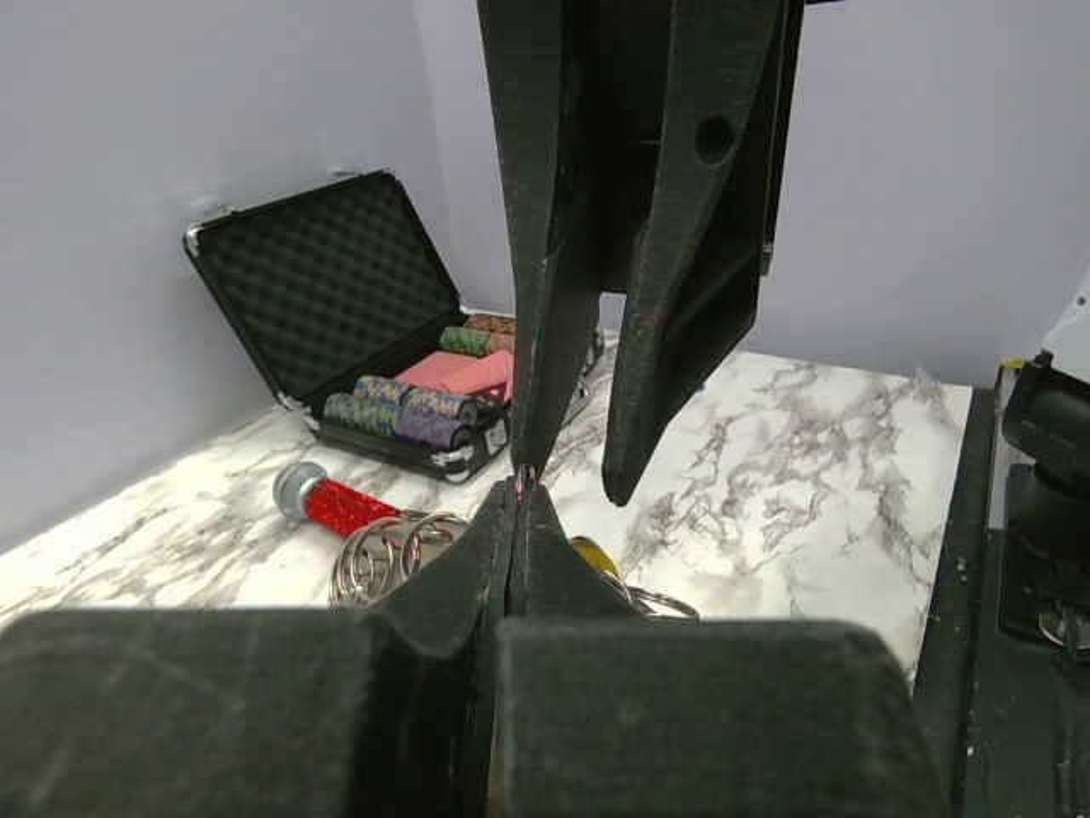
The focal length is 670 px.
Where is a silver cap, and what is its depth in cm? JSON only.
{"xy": [297, 478], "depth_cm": 57.8}
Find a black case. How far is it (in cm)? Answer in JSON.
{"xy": [331, 285], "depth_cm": 76.5}
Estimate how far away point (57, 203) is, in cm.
58.5
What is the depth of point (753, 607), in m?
0.464
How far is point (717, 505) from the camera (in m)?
0.564
